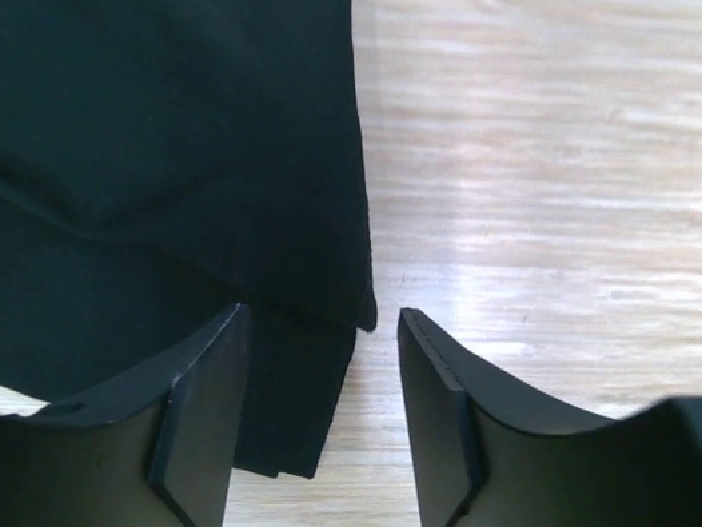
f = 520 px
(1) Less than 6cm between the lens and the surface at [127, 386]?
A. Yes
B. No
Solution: B
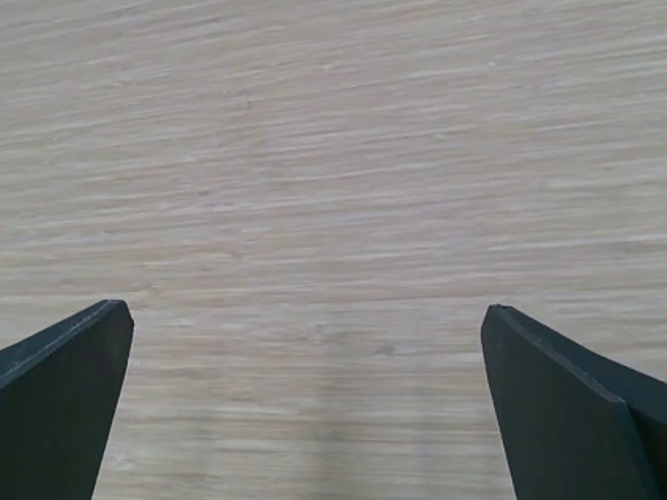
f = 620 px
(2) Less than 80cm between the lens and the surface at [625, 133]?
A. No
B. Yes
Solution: B
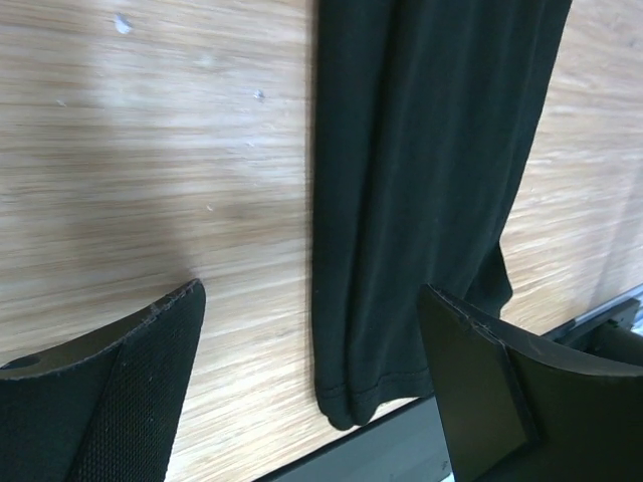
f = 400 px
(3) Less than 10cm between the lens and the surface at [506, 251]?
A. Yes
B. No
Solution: B
